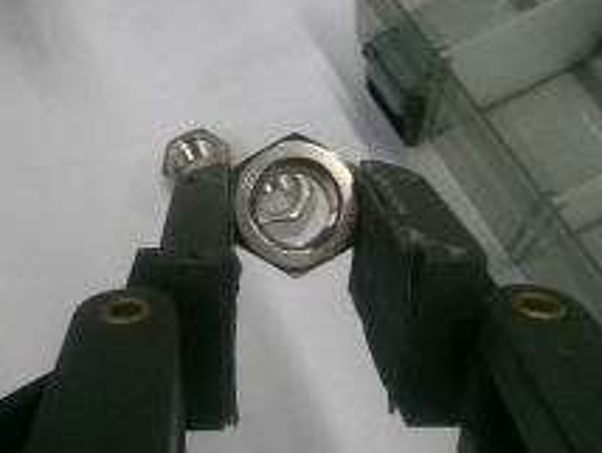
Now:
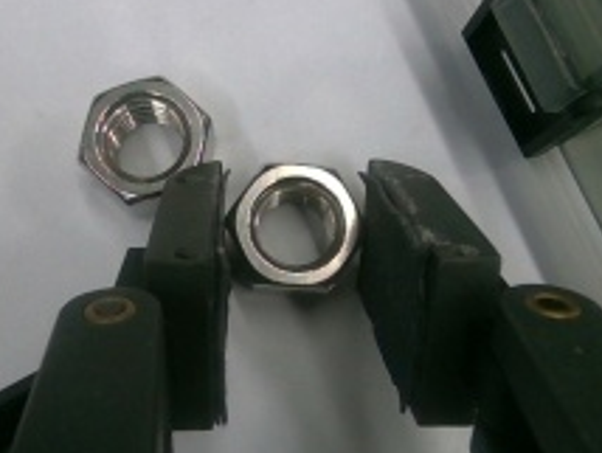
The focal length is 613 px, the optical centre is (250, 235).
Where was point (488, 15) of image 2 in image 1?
[369, 74]
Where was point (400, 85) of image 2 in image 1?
[336, 120]
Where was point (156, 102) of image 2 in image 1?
[201, 142]
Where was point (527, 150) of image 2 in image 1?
[405, 142]
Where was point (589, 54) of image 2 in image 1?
[404, 81]
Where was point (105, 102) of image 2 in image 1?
[173, 142]
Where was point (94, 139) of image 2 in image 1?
[168, 160]
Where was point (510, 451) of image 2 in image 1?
on the gripper
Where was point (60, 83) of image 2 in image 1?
[150, 142]
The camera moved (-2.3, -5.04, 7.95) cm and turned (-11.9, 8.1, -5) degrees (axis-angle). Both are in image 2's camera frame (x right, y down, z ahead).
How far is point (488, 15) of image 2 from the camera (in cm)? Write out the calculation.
In image 1: (369, 74)
Lens distortion: small
With the camera's turn undone = (369, 74) rotated by (11.9, -8.1, 5) degrees = (307, -59)
Parallax in x = 307 - 488 = -181 px
Pixels from centre = 307 - 250 = 57 px
Depth = (focal length × move right - pixels from centre × move ahead) / parallax = (613 × (-2.3) - 57 × 7.95) / (-181) = (-1409.9 - 453.15) / (-181) = -1863.05 / (-181) = 10.3 cm
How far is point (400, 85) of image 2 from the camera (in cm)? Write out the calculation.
In image 1: (336, 120)
Lens distortion: small
With the camera's turn undone = (336, 120) rotated by (11.9, -8.1, 5) degrees = (267, -12)
Parallax in x = 267 - 400 = -133 px
Pixels from centre = 267 - 250 = 17 px
Depth = (focal length × move right - pixels from centre × move ahead) / parallax = (613 × (-2.3) - 17 × 7.95) / (-133) = (-1409.9 - 135.15) / (-133) = -1545.05 / (-133) = 11.6 cm
